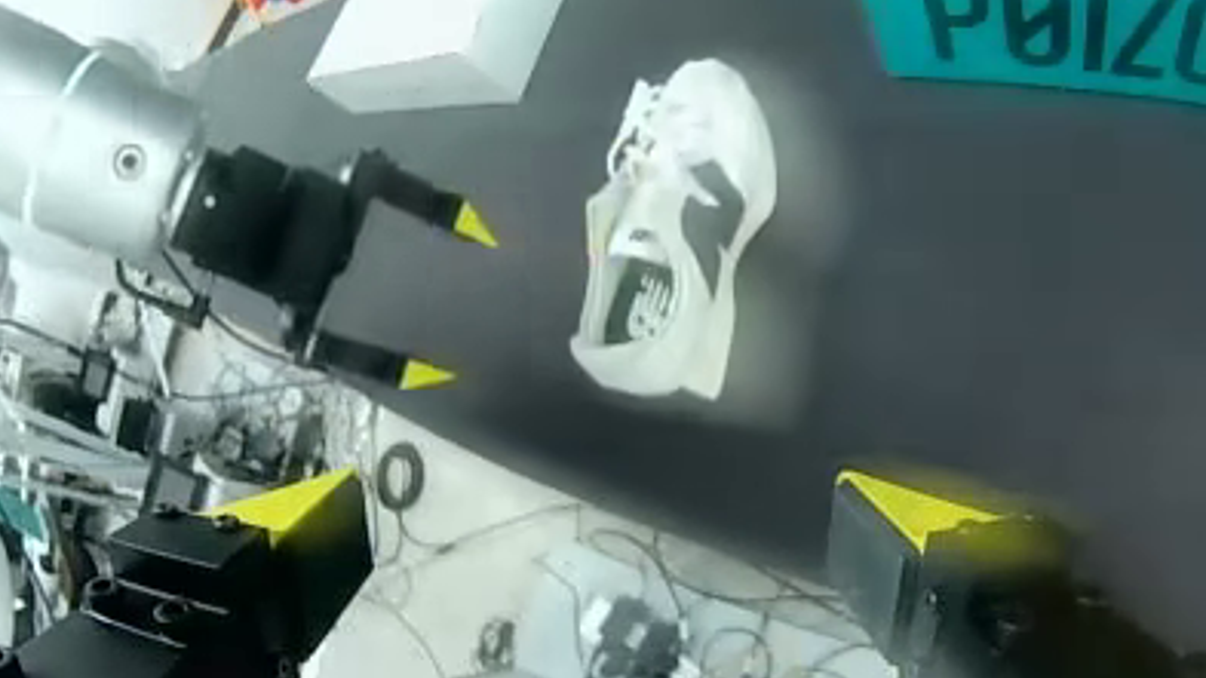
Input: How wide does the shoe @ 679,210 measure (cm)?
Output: Just about 12.4 cm.
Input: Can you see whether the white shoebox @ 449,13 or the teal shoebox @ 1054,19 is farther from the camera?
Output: the white shoebox
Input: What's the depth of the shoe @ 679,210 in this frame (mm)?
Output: Roughly 461 mm from the viewpoint.
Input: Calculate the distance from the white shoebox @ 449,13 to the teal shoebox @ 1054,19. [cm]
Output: Roughly 61.3 cm in a straight line.
